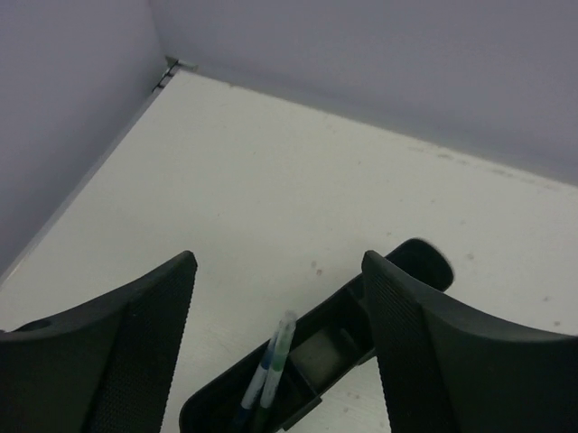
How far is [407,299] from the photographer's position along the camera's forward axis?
97 millimetres

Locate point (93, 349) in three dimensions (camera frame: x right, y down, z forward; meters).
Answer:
(-0.042, 0.027, 0.073)

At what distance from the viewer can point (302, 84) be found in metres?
0.529

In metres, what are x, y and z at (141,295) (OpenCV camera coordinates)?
(-0.043, 0.021, 0.097)

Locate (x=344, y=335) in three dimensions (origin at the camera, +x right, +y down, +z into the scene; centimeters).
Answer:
(4.9, 11.5, 34.8)

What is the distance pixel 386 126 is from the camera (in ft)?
1.741

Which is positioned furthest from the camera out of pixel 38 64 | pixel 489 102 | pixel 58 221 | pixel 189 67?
pixel 189 67

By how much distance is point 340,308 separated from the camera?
308 mm

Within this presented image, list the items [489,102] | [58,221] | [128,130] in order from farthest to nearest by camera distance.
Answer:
1. [128,130]
2. [489,102]
3. [58,221]

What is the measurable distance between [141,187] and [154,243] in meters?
0.083

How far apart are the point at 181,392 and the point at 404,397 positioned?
28.6 centimetres

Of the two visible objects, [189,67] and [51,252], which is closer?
[51,252]

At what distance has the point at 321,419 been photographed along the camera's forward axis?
31.9cm

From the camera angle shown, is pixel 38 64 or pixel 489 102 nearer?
pixel 38 64

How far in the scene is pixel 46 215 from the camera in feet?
1.435

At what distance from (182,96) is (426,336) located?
0.524 meters

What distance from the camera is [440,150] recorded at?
19.61 inches

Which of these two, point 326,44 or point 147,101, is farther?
point 147,101

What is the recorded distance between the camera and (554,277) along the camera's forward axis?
0.405m

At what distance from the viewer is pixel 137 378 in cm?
9.4

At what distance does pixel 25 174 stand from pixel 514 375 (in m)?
0.492

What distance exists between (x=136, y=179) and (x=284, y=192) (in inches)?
7.35

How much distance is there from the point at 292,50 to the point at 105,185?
306 millimetres
